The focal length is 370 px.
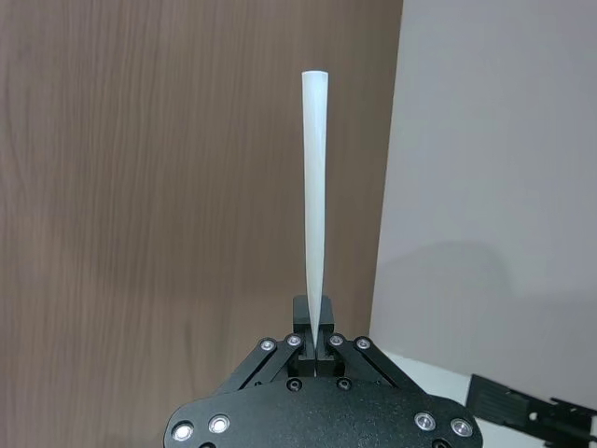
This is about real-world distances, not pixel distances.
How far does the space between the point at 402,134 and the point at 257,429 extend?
0.688 m

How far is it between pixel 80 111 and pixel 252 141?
0.626 feet

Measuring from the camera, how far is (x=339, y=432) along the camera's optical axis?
0.101m

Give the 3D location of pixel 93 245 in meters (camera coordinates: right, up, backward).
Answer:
(-0.158, -0.015, -0.283)

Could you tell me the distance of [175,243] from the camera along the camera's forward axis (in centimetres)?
35.0

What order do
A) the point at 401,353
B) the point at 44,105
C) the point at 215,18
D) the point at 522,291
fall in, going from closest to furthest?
the point at 44,105
the point at 215,18
the point at 522,291
the point at 401,353

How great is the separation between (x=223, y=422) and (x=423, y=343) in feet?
2.396

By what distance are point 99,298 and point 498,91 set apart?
620 mm

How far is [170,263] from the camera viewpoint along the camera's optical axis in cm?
34.6

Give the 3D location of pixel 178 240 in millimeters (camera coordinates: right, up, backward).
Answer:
(-114, -14, -352)

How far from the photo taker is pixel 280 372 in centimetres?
14.3

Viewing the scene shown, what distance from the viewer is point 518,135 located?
1.887 ft

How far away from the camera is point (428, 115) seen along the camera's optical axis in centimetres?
66.2

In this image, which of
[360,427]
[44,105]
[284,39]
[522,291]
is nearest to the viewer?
[360,427]

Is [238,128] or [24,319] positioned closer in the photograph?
[24,319]

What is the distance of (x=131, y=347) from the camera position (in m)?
0.322

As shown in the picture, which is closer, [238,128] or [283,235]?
[238,128]

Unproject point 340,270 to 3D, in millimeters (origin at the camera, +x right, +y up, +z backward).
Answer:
(77, -80, -665)

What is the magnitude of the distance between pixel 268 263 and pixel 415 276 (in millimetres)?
387

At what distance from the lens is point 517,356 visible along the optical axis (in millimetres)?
659

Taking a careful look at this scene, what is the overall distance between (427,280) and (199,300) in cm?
50.2

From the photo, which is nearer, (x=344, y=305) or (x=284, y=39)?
(x=284, y=39)

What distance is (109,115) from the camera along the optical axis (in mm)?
281
